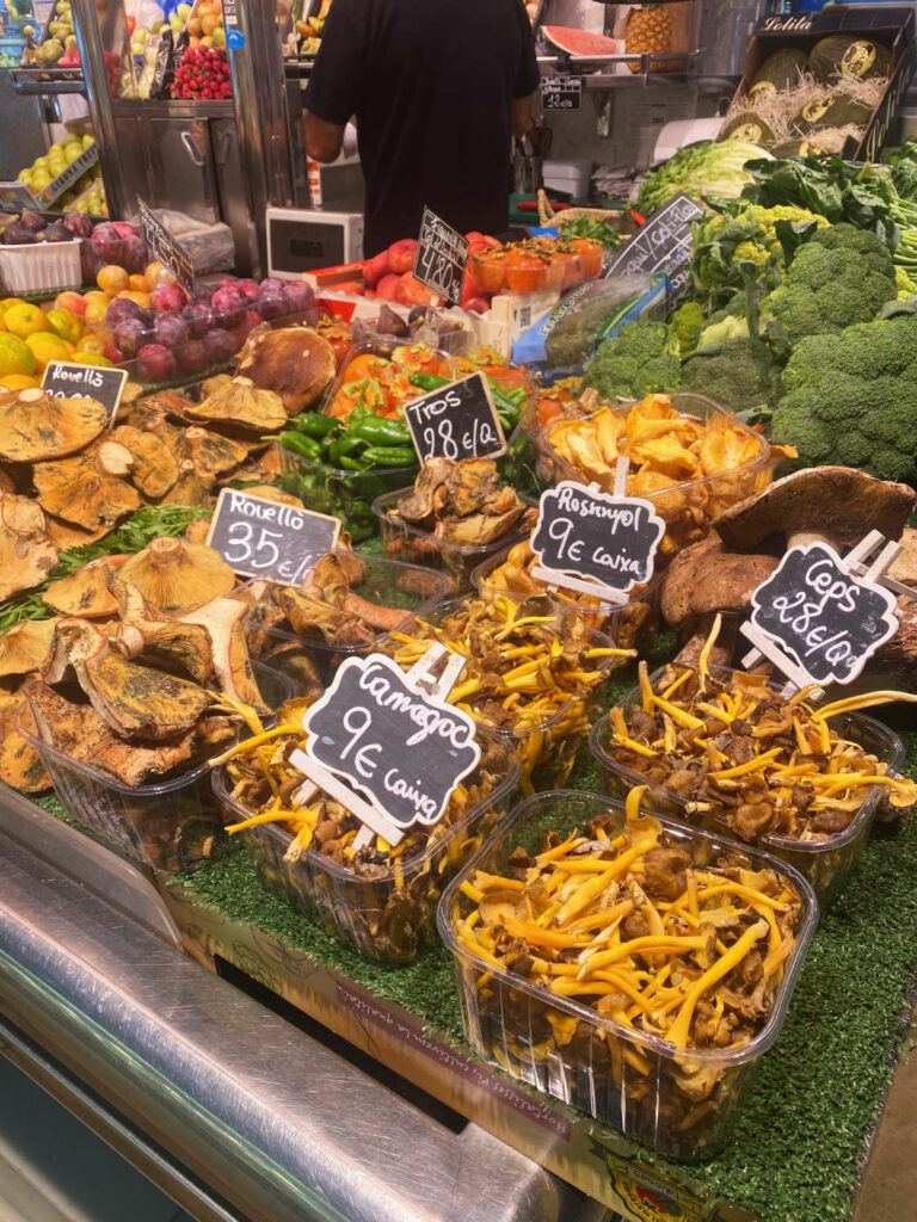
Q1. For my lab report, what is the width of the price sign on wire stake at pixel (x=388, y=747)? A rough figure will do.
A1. 101 mm

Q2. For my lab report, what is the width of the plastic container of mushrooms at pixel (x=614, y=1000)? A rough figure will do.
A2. 165 mm

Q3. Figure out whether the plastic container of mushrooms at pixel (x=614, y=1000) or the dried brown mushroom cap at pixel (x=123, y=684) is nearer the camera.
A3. the plastic container of mushrooms

